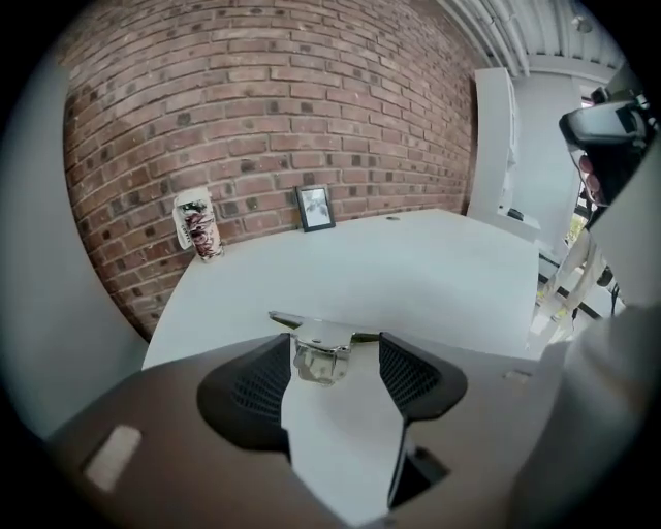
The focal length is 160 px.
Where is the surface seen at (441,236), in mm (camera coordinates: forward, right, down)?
(456, 357, -81)

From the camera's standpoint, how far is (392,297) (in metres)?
0.24

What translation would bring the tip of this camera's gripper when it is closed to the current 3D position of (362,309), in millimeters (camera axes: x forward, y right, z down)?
(110, 33, 18)

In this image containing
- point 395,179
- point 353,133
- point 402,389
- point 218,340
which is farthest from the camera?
point 395,179

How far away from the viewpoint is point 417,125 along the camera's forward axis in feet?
1.80

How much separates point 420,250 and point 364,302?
0.24 m

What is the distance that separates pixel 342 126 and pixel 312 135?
0.382 ft

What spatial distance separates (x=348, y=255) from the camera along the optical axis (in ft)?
1.18

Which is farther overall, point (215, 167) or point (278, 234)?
point (278, 234)

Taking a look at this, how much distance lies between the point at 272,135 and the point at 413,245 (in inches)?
20.00

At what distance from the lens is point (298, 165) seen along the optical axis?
1.440 ft

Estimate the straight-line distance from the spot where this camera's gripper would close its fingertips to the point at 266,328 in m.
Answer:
0.14

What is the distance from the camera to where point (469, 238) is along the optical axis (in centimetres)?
44.6

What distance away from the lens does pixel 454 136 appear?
2.269 feet

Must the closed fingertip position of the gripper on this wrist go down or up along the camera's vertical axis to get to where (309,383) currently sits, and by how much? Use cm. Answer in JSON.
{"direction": "down", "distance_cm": 7.1}

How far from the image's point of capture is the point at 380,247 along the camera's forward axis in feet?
1.29

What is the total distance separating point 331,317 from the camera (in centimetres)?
20.9

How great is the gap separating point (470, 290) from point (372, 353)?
0.757 feet

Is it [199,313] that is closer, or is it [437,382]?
[437,382]

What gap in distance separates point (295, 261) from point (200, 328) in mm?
221

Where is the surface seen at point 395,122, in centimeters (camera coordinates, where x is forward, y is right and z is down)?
(49.9, 25.5, -57.6)

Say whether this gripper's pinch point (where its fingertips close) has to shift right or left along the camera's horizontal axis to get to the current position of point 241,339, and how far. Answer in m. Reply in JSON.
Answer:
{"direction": "left", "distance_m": 0.129}

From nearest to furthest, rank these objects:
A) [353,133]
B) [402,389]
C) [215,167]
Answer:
[402,389] → [215,167] → [353,133]

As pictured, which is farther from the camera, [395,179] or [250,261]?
[395,179]

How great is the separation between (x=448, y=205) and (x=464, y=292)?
1031 millimetres

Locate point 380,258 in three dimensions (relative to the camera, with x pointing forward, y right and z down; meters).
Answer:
(0.343, 0.105, -0.004)

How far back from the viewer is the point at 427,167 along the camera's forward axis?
0.69 m
